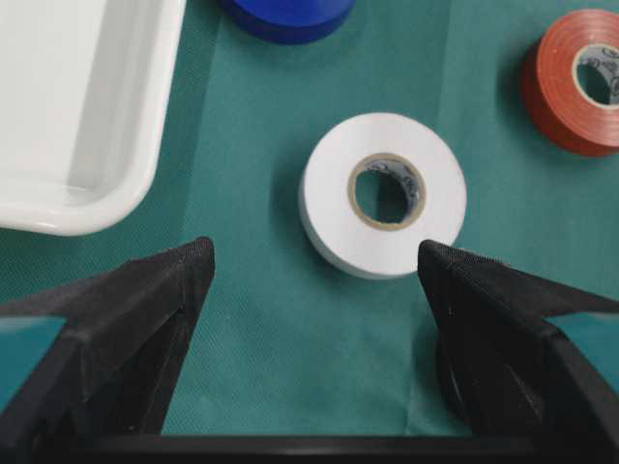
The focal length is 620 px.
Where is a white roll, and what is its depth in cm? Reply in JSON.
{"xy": [390, 144], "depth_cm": 28.1}
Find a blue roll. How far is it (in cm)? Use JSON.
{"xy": [280, 21], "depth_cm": 28.5}
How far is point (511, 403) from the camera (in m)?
0.124
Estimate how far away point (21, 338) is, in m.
0.094
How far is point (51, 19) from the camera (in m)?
0.283
